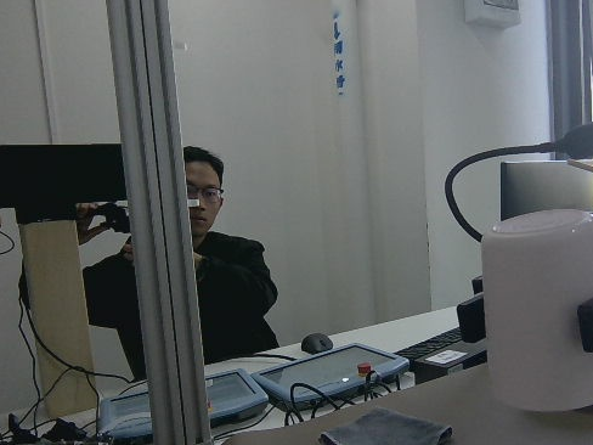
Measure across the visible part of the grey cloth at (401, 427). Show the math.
True size ≈ 15.4 cm
Opposite edges: (325, 430), (448, 426)
Apparent size = √((448 - 325)² + (430 - 426)²) = 123 px
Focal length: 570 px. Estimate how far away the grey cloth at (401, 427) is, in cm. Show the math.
Depth = focal length · true size / apparent size = 570 · 15.4 / 123 = 71.4 cm
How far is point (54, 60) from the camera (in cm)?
228.0
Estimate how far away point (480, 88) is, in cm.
268.3
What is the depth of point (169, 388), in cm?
65.7
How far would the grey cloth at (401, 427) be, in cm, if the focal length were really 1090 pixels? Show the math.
Depth = focal length · true size / apparent size = 1090 · 15.4 / 123 = 136.5 cm
